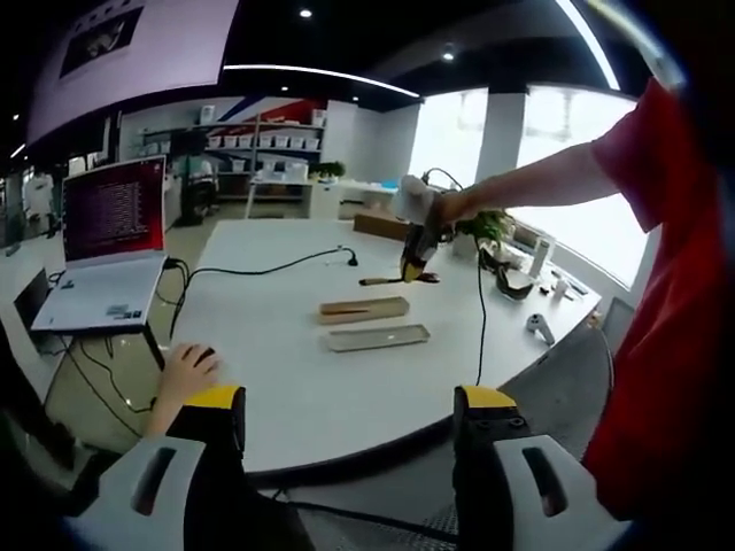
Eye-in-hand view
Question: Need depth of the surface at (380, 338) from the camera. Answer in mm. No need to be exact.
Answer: 526 mm.

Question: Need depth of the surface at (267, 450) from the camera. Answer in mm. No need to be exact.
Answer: 259 mm.

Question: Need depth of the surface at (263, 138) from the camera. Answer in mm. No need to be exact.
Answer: 4902 mm.

